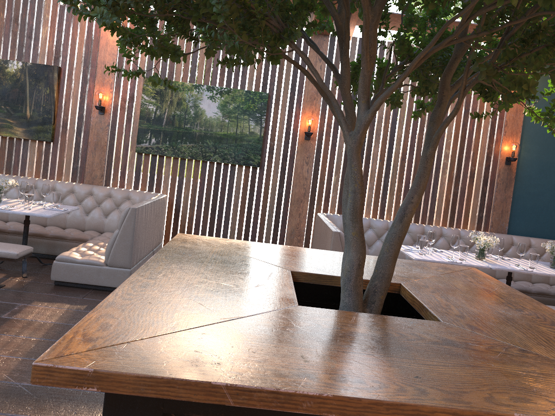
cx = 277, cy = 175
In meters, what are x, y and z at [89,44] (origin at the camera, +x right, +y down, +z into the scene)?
(-2.48, -1.72, 6.30)

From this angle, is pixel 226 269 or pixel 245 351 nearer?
pixel 245 351

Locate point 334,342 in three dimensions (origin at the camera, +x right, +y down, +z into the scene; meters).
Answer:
(0.16, 0.48, 1.38)

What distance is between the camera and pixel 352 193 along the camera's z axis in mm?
1835

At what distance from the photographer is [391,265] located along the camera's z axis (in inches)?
75.6

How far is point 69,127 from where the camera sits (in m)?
6.34

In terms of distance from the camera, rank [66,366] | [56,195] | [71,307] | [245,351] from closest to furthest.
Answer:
[66,366]
[245,351]
[71,307]
[56,195]

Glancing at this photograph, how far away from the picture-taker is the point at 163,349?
1193 millimetres

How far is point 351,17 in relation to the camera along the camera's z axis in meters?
6.23

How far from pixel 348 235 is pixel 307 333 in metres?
0.53

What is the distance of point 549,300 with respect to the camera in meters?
5.79

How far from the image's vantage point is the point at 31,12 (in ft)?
20.6

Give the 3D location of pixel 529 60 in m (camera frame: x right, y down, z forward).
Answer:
(0.87, -0.40, 1.66)

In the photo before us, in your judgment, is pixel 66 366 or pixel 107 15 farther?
pixel 107 15

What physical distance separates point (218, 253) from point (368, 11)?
4.43ft

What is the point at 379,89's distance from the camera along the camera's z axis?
2362 mm

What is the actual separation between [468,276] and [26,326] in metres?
3.17

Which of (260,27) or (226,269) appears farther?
(226,269)

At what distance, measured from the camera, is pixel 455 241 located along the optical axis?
200 inches

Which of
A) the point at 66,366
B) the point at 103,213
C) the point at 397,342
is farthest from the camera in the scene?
the point at 103,213

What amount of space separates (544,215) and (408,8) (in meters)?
5.04

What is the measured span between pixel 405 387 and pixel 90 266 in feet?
13.6

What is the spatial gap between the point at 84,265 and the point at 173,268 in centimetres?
310
